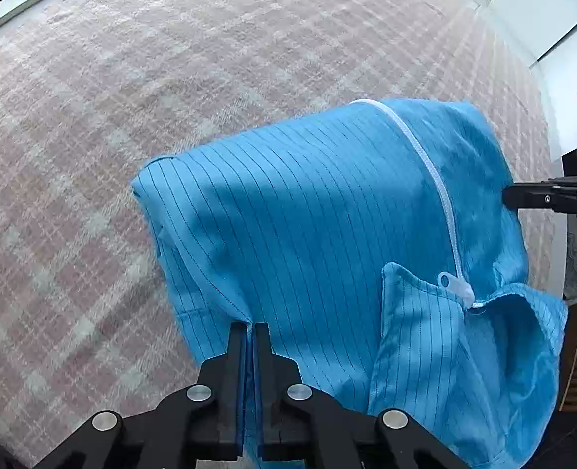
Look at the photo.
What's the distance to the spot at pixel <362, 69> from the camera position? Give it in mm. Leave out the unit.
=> 273
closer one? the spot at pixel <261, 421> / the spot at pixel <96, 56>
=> spot at pixel <261, 421>
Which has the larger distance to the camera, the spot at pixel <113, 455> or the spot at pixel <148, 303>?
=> spot at pixel <148, 303>
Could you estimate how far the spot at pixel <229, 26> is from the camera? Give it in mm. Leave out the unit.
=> 239
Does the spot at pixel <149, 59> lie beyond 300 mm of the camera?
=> No
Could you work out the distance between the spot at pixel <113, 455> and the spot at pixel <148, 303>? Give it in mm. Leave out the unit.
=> 118
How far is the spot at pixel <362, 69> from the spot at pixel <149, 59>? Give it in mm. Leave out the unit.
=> 201
